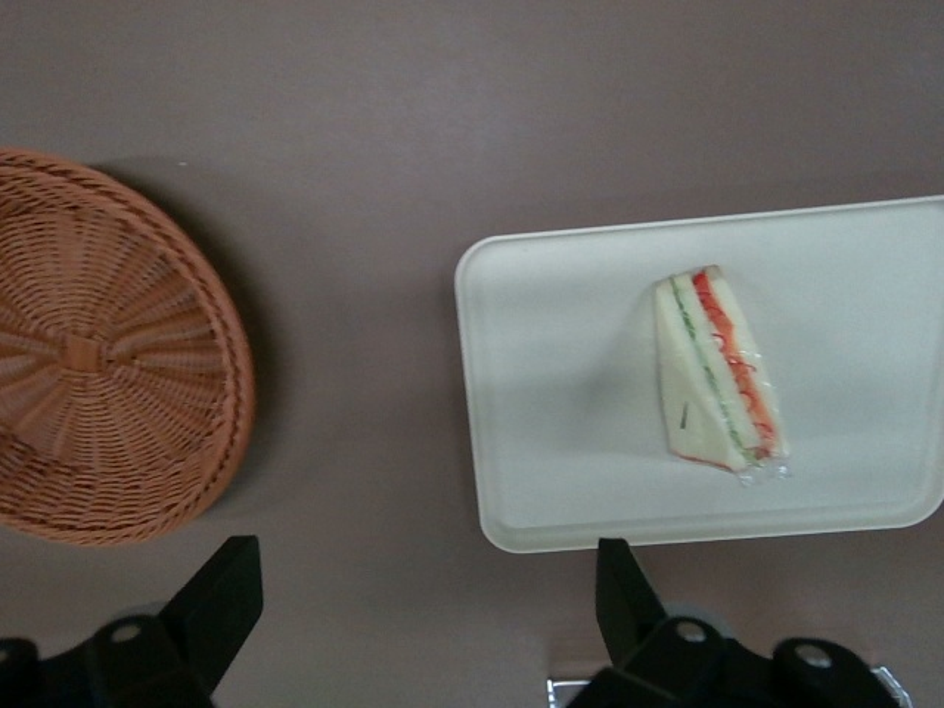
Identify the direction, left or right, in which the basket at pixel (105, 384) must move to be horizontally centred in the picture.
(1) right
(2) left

1

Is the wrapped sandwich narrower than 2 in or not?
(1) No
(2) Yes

1

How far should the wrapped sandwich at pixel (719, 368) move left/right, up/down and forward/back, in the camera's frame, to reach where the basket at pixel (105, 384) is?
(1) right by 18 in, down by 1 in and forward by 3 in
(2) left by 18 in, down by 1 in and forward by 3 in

2

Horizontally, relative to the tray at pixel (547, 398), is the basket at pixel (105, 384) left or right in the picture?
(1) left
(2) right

1

